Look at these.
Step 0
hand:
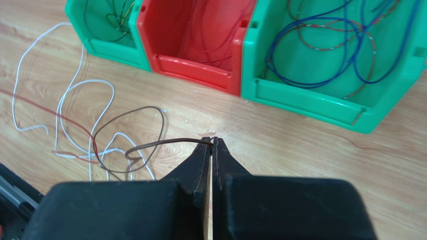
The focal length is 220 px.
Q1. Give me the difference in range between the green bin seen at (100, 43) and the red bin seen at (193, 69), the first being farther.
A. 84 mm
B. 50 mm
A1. B

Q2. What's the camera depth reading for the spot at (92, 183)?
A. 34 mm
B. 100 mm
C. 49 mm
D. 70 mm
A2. A

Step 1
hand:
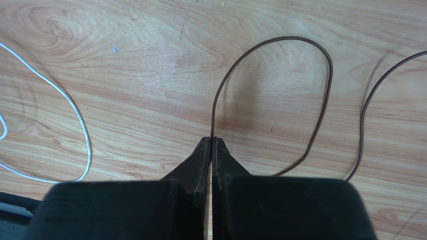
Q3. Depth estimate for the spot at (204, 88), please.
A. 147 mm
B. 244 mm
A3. A

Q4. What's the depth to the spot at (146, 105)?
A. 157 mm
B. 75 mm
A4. A

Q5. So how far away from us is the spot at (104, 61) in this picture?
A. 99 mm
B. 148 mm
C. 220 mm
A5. B

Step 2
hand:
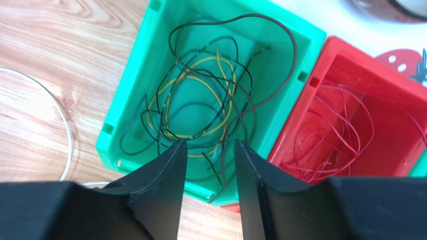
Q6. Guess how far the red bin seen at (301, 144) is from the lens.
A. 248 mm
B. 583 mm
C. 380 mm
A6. A

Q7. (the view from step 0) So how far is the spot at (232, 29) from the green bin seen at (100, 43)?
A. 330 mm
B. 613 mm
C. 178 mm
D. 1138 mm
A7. C

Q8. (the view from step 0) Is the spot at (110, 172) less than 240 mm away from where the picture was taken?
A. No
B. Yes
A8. A

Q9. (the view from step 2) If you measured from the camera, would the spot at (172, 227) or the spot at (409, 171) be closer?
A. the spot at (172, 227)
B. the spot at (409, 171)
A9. A

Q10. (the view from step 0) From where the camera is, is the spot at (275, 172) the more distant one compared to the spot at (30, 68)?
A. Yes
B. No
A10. B

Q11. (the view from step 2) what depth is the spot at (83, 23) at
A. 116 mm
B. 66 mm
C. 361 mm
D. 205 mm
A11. D

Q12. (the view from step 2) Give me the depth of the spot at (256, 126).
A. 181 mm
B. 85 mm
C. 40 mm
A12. A

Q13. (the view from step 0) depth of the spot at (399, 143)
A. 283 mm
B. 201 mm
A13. B

